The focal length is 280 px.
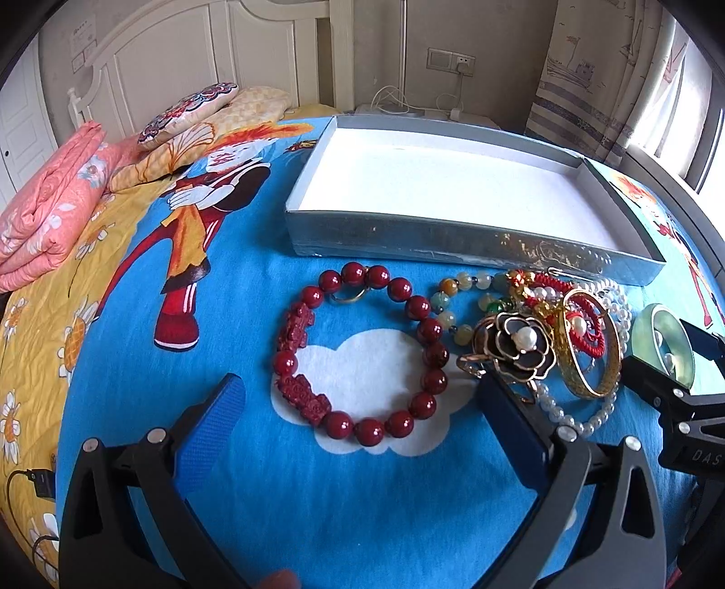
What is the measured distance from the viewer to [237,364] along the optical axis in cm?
11.9

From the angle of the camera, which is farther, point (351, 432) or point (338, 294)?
point (338, 294)

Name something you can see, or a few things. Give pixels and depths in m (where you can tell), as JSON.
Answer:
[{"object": "dark red bead bracelet", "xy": [363, 350]}, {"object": "grey box", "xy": [408, 232], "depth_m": 0.133}, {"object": "curtain", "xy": [589, 77]}]

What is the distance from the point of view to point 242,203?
0.195 metres

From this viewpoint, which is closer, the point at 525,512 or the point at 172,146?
the point at 525,512

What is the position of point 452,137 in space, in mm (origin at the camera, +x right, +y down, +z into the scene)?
(91, -161, 234)

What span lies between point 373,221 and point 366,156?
0.445 ft

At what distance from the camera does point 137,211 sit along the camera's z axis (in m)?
0.495

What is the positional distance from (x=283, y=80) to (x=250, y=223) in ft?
3.103

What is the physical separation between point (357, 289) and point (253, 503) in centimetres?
11.2

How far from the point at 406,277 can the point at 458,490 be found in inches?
4.15

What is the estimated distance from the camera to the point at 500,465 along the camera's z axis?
3.54 inches

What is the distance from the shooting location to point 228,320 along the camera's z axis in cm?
13.3

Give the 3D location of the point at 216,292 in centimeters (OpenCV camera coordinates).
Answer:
(-8.2, -0.3, 14.4)

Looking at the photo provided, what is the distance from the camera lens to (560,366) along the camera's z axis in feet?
0.324

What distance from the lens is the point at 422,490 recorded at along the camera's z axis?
0.087 m

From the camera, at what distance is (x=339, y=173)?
0.683 ft

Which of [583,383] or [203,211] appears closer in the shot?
[583,383]
